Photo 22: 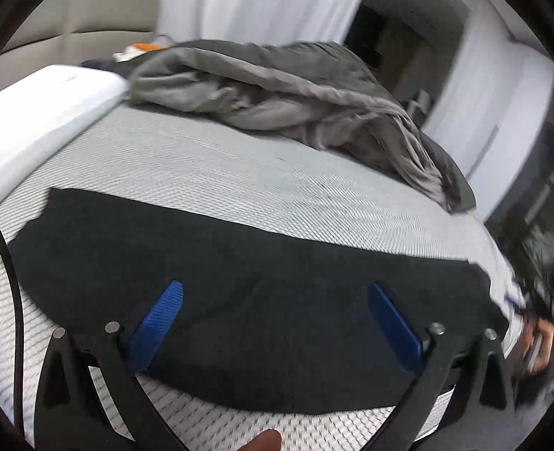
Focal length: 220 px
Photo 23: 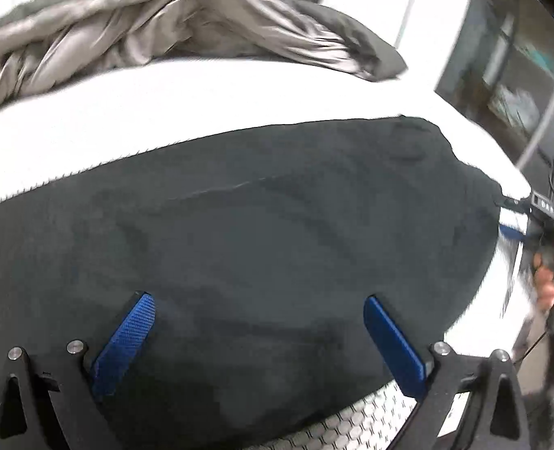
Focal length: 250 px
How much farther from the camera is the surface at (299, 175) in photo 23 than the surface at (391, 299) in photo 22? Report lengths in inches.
6.5 in

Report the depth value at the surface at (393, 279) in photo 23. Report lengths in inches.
7.9 in

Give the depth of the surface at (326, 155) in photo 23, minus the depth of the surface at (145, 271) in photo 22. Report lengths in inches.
3.1 in

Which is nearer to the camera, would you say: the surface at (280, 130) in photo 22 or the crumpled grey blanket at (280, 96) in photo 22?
the crumpled grey blanket at (280, 96) in photo 22

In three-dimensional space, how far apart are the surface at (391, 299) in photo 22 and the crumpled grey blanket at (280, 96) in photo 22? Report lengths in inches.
24.8 in

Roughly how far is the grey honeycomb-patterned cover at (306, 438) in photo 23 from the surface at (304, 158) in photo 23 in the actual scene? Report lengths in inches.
10.5 in

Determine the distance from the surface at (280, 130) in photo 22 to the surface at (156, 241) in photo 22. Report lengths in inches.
22.1 in

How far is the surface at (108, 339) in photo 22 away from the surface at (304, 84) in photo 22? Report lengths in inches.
26.4 in

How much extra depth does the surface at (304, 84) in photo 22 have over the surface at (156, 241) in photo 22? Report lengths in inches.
11.6 in

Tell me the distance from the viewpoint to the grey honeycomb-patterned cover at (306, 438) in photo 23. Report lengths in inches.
4.7 in

